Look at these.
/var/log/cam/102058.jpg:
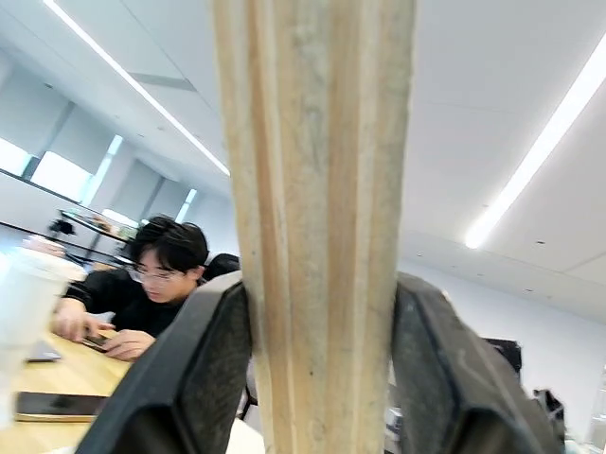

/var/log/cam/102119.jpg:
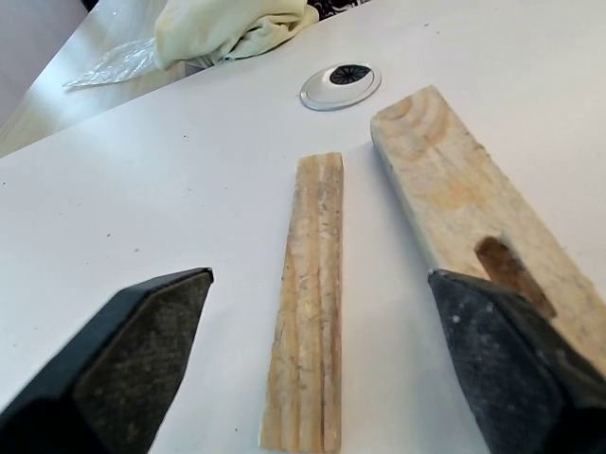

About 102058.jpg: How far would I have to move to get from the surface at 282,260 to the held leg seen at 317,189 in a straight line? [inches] 0.8 inches
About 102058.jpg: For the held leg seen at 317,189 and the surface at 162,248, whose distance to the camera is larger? the surface at 162,248
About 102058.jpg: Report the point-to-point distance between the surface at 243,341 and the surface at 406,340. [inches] 1.8 inches
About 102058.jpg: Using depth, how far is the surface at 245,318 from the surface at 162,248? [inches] 35.0 inches
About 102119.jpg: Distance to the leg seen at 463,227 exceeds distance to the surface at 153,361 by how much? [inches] 1.6 inches
